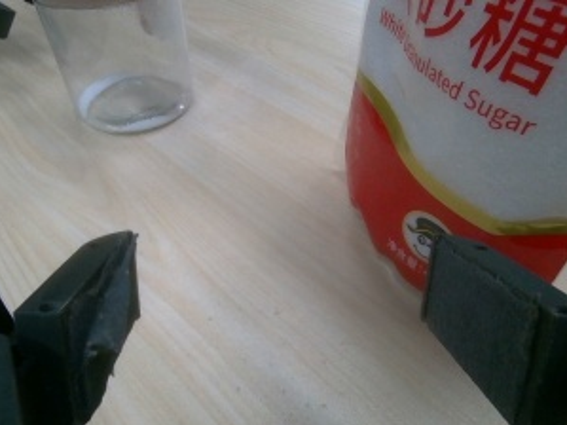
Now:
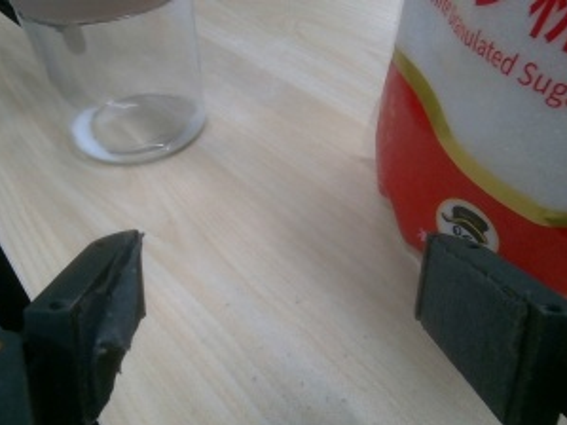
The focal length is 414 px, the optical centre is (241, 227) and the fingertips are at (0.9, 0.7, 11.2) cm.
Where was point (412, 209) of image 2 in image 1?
[381, 221]
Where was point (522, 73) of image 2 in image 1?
[467, 98]
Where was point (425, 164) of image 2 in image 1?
[390, 178]
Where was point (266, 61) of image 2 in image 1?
[240, 79]
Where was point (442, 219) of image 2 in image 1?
[408, 229]
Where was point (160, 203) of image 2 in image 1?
[141, 222]
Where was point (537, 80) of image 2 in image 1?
[480, 105]
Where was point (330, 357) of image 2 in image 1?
[310, 365]
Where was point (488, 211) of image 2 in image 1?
[447, 222]
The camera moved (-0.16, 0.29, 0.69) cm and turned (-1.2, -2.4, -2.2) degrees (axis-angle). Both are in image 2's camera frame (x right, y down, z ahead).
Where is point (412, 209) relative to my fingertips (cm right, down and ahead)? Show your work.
Same point in image 1: (381, 221)
Lens distortion: small
With the camera's turn undone = (381, 221) rotated by (1.2, 2.4, 2.2) degrees = (401, 218)
Disparity in x = 401 - 412 = -11 px
Pixels from centre = 401 - 241 = 160 px
Depth = (focal length * move right - pixels from centre * move ahead) / disparity = (414 * (-0.16) - 160 * 0.69) / (-11) = (-66.24 - 110.4) / (-11) = -176.64 / (-11) = 16.1 cm
Right of the camera = (x - centre x) * depth / focal length = (412 - 241) * 16.1 / 414 = 6.7 cm
Down from the camera = (y - centre y) * depth / focal length = (209 - 227) * 16.1 / 414 = -0.7 cm
Offset = (right, down, depth) - fingertips = (6.7, -0.7, 16.1) - (0.9, 0.7, 11.2) = (5.8, -1.4, 4.9) cm
Between the fingers? no
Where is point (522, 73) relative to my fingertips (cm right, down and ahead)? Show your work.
Same point in image 1: (467, 98)
Lens distortion: small
With the camera's turn undone = (467, 98) rotated by (1.2, 2.4, 2.2) degrees = (497, 95)
Disparity in x = 497 - 522 = -25 px
Pixels from centre = 497 - 241 = 256 px
Depth = (focal length * move right - pixels from centre * move ahead) / disparity = (414 * (-0.16) - 256 * 0.69) / (-25) = (-66.24 - 176.64) / (-25) = -242.88 / (-25) = 9.7 cm
Right of the camera = (x - centre x) * depth / focal length = (522 - 241) * 9.7 / 414 = 6.6 cm
Down from the camera = (y - centre y) * depth / focal length = (73 - 227) * 9.7 / 414 = -3.6 cm
Offset = (right, down, depth) - fingertips = (6.6, -3.6, 9.7) - (0.9, 0.7, 11.2) = (5.7, -4.3, -1.5) cm
Between the fingers? no
